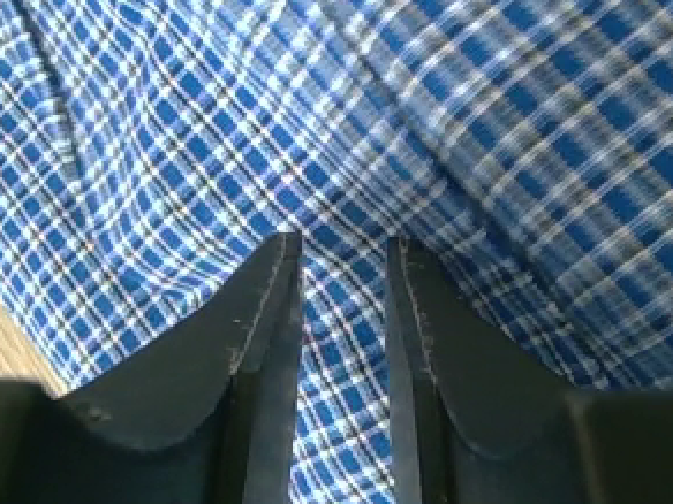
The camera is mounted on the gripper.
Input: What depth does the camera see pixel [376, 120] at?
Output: About 13.0 cm.
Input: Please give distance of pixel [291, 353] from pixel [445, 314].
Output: They're about 3.3 cm apart.
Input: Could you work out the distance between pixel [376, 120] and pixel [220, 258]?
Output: Somewhere around 4.6 cm.
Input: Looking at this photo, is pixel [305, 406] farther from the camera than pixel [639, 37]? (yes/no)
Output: yes
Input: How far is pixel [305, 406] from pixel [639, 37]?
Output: Best guess: 8.3 cm.
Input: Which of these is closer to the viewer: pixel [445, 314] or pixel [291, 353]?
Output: Closer: pixel [445, 314]
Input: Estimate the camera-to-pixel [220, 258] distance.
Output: About 16.2 cm.
